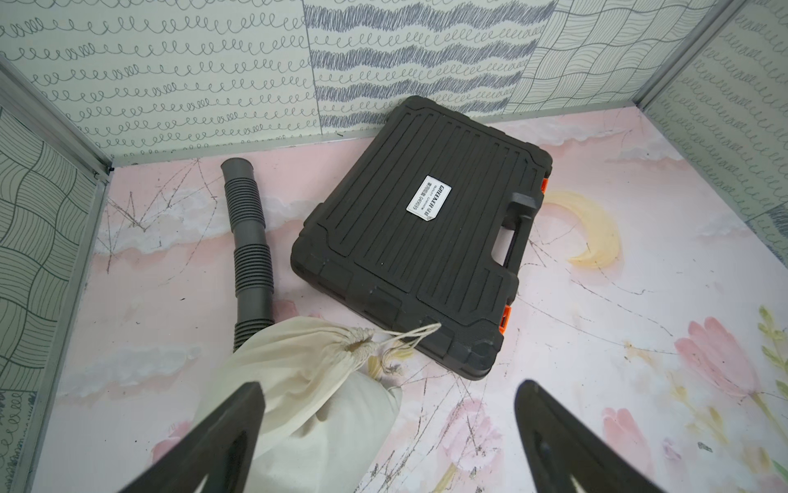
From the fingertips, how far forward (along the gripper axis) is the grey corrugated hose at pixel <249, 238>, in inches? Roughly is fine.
approx. 11in
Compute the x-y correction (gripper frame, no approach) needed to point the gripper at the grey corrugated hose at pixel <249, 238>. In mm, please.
left by 190mm, then down by 81mm
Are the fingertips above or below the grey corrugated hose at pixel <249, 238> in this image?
below
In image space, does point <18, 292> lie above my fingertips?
yes
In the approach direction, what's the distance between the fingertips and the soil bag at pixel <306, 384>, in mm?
approx. 80mm
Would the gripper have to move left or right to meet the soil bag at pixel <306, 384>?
left
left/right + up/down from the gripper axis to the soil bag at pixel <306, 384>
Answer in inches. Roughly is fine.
left by 2in, then down by 4in
